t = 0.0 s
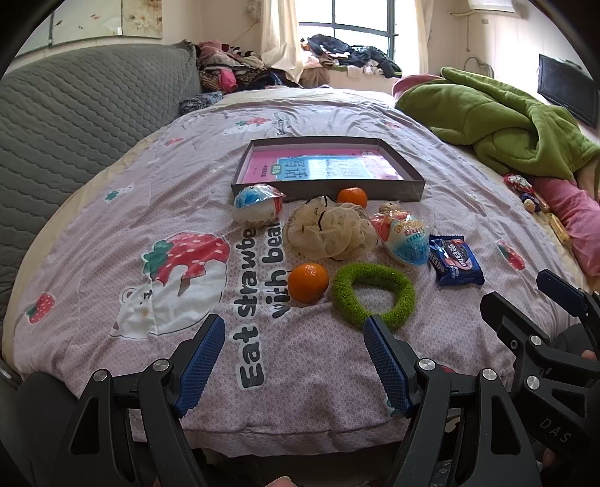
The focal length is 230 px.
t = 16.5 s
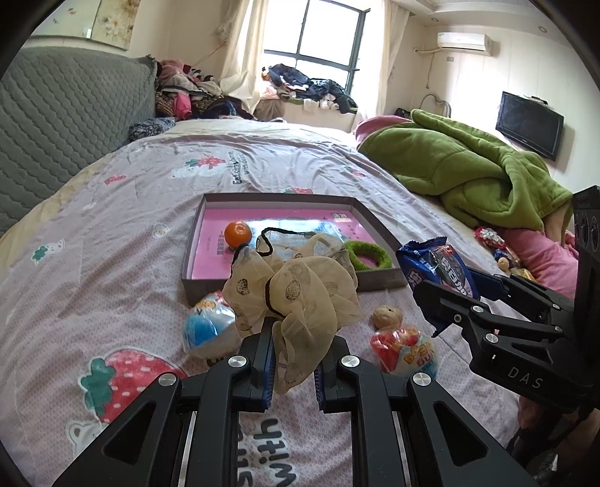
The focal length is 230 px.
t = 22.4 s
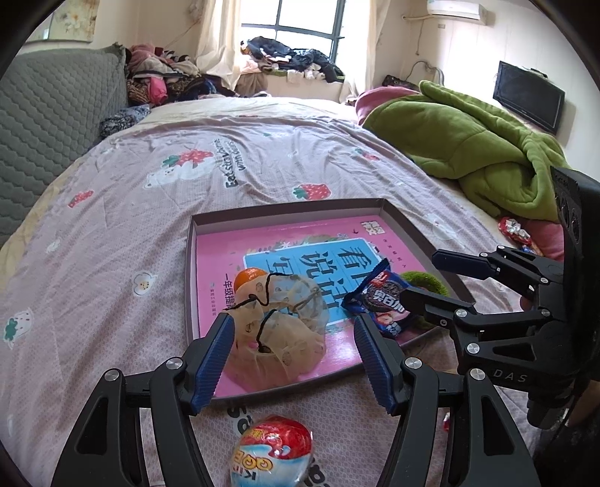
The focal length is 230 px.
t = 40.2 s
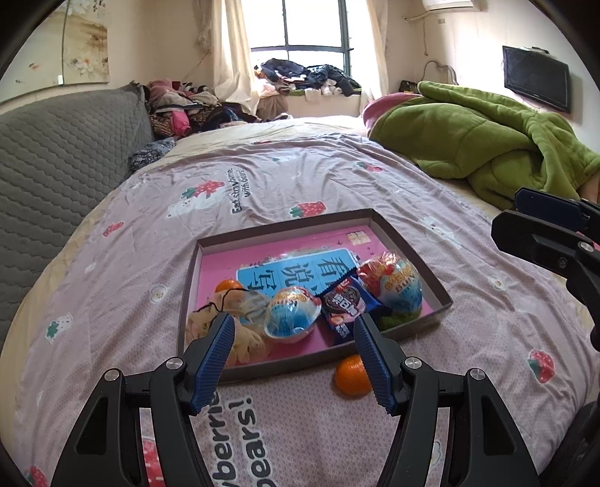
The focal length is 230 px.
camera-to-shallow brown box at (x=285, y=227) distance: 14.7 inches
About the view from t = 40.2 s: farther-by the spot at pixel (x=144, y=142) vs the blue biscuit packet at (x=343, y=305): 35.8 inches
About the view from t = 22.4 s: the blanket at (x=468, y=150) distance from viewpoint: 18.6 inches
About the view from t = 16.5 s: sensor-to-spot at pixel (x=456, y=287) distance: 5.4 inches
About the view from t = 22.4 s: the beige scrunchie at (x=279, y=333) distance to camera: 6.2 inches
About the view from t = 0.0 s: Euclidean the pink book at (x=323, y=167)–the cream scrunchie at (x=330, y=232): 9.2 inches
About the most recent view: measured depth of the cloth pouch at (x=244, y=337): 7.8 inches
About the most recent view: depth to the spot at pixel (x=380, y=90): 81.5 inches
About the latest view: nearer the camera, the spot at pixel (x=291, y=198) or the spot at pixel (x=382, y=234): the spot at pixel (x=382, y=234)
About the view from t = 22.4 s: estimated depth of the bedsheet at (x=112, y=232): 10.5 inches
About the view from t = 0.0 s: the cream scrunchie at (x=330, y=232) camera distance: 8.8 inches
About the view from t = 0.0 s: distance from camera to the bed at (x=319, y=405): 5.9 inches
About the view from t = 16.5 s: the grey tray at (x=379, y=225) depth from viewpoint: 15.2 inches
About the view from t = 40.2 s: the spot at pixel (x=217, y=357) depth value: 3.5 inches
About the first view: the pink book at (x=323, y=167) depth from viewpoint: 16.0 inches
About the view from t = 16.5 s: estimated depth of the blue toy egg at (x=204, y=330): 6.2 inches
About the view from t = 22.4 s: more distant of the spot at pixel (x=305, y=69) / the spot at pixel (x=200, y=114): the spot at pixel (x=305, y=69)
